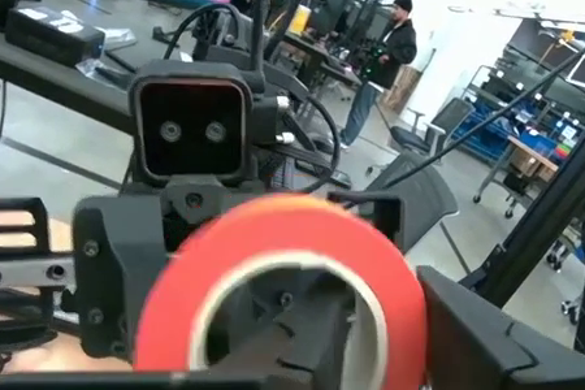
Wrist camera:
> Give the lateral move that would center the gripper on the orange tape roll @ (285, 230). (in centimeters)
I'd say 2.1 centimeters to the left.
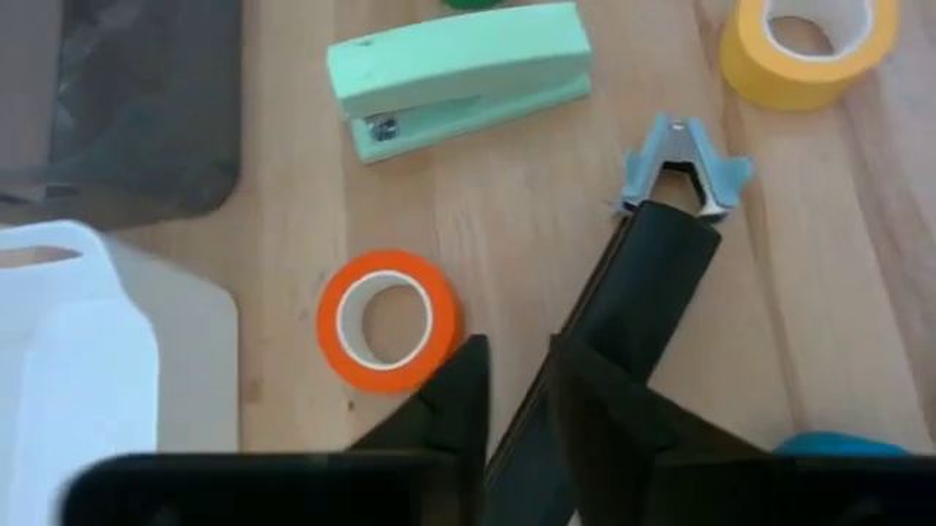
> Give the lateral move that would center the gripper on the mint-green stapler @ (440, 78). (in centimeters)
I'd say 2.3 centimeters to the left.
